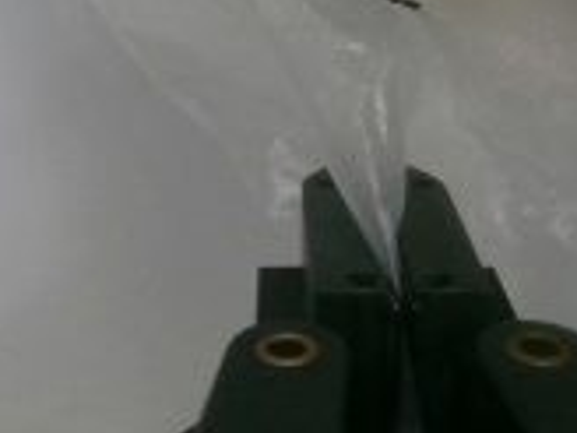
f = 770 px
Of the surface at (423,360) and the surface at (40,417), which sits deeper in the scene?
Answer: surface at (40,417)
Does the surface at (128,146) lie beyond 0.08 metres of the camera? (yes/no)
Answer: yes
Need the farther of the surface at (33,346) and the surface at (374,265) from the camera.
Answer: surface at (33,346)
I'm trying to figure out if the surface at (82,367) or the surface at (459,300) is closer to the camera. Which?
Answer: surface at (459,300)
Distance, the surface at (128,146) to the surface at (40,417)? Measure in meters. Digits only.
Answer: 0.062
